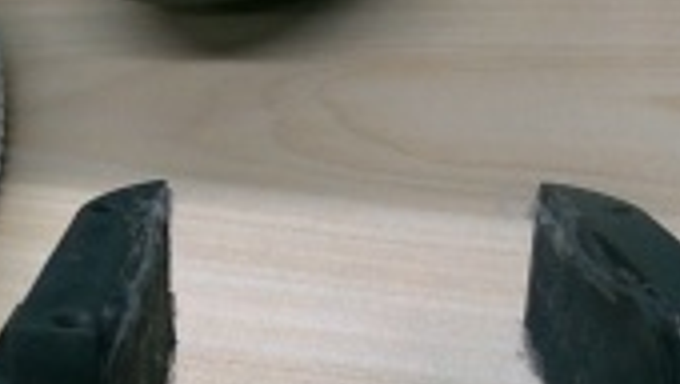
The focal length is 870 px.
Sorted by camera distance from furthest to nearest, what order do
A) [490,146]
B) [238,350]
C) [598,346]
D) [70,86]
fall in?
[70,86] → [490,146] → [238,350] → [598,346]

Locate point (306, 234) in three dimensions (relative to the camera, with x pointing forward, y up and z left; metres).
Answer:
(0.169, -0.008, 0.007)

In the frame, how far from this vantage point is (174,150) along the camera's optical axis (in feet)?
0.625

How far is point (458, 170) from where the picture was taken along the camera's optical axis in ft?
0.575

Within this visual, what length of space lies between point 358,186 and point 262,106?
35mm

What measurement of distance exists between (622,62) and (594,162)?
0.100ft

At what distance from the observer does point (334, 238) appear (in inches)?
6.60

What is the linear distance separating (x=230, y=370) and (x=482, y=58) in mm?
92

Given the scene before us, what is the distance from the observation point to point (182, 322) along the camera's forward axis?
159 mm

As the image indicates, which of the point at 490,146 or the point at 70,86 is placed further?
the point at 70,86

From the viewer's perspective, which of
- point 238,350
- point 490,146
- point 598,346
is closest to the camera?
point 598,346

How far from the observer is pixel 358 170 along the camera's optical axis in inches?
7.04

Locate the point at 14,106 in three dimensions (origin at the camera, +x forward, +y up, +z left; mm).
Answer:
(209, 21, 80)

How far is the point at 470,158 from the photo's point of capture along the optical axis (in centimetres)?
17.7

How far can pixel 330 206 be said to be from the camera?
0.174 m

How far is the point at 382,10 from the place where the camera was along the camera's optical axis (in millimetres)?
214

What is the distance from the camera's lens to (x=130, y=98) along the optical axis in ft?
0.672

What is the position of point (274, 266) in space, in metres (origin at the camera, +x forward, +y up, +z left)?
(0.165, -0.014, 0.013)

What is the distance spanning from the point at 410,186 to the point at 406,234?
0.041 ft

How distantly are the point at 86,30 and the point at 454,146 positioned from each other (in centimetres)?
10.7

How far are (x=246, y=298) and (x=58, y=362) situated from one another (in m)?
0.091

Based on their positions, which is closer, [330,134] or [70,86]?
[330,134]
